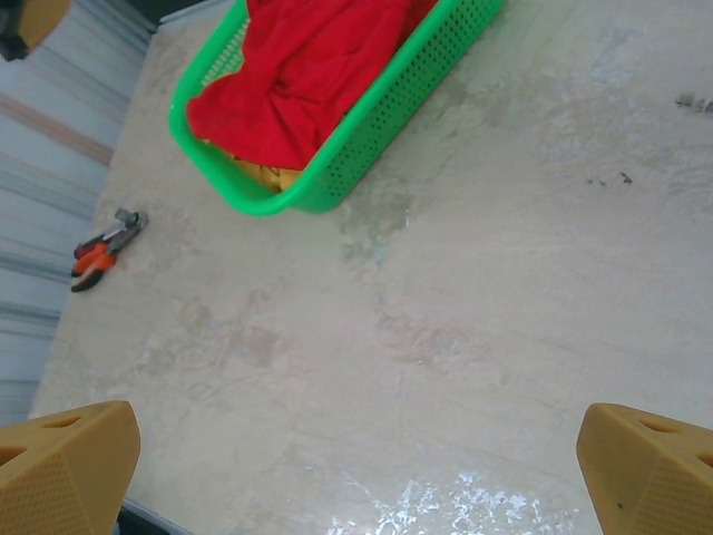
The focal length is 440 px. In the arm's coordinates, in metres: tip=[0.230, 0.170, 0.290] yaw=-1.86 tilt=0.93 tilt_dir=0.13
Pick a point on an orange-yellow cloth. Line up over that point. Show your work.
Orange-yellow cloth: pixel (263, 174)
Spot straight below the gripper: (538, 424)
Offset right in the picture ≈ -0.222 m
Offset up in the picture ≈ 0.238 m
Picture right, in the arm's axes = (cos(yaw), sin(yaw)) = (cos(-1.86), sin(-1.86)) = (-0.285, -0.958)
Picture up, in the arm's axes = (-sin(yaw), cos(yaw)) = (0.958, -0.285)
Move = offset right × picture right + offset up × picture up = -0.222 × (-0.285, -0.958) + 0.238 × (0.958, -0.285) = (0.291, 0.145) m
Goal = tip + move = (0.230, 0.170) + (0.291, 0.145) = (0.521, 0.315) m
Length of the move = √(0.291² + 0.145²) = 0.325 m
Lined up before moving (within 0.02 m)? 0.325 ≥ 0.02, so no
